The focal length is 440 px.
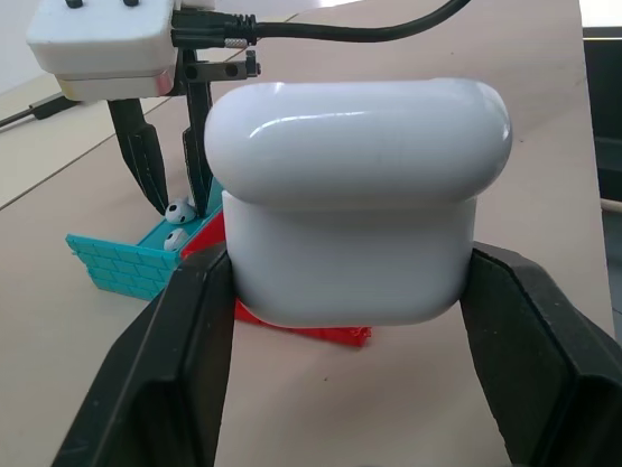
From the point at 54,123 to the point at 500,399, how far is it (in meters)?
0.523

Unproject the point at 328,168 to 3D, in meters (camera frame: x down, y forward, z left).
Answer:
(-0.010, 0.068, -0.003)

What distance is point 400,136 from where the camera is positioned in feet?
0.220

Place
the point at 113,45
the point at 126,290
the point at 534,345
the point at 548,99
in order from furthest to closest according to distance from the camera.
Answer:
1. the point at 548,99
2. the point at 126,290
3. the point at 113,45
4. the point at 534,345

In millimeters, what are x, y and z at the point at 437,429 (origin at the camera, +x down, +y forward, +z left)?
(56, 124, -36)

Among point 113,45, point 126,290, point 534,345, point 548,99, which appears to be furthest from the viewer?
point 548,99

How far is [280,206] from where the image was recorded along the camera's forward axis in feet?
0.243

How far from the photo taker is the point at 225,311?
85mm

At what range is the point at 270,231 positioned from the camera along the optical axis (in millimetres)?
82

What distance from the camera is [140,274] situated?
7.69 inches

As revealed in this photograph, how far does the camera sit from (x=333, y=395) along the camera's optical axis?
14.2cm

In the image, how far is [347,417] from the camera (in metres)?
0.135

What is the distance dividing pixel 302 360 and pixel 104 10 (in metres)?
0.138

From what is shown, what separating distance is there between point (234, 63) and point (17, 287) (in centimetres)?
16.5

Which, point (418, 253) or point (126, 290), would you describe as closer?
point (418, 253)

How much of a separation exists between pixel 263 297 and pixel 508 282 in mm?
45

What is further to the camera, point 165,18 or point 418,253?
point 165,18

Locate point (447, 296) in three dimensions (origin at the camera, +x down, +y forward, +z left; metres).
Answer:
(0.012, 0.087, -0.027)

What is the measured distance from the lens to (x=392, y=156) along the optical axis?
6.8 centimetres

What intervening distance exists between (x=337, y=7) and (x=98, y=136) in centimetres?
43.3

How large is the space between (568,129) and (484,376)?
8.92 inches

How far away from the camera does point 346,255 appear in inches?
3.27

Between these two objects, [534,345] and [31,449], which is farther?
[31,449]
